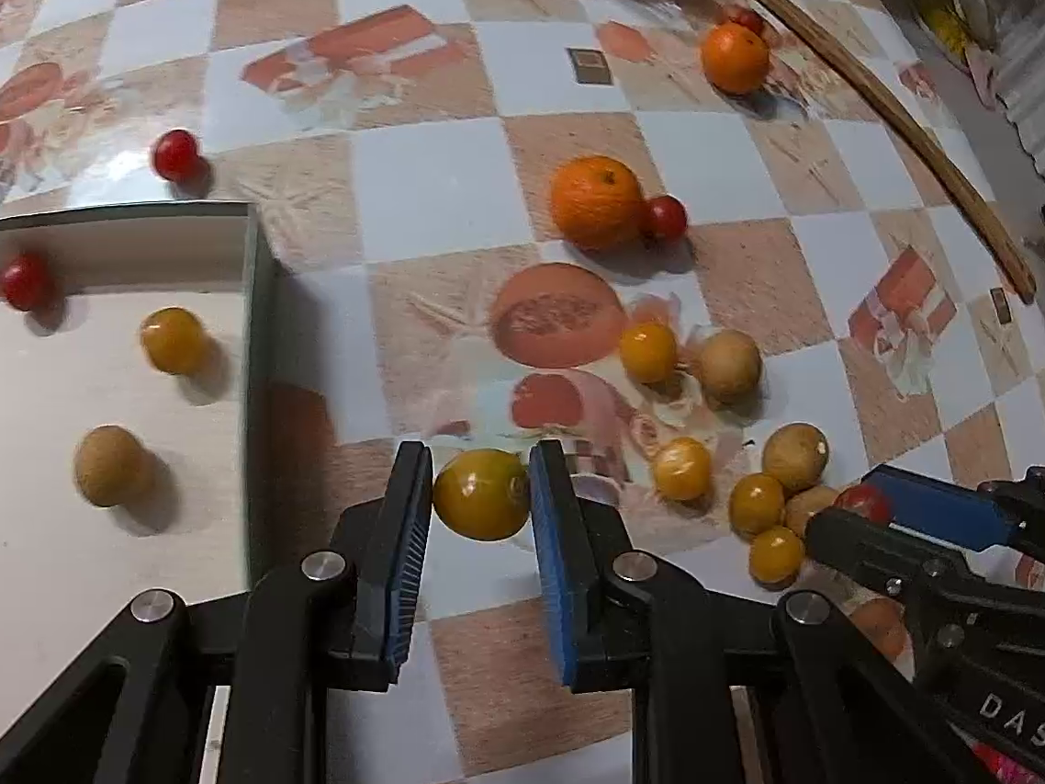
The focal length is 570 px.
To drag the white tray located at [44, 557] toward the centre of the photo, which way should it be pulled, right or left? Right.
Of the orange located at [595, 199] or the red tomato located at [24, 287], which would a left-moving sweep hit last? The red tomato.
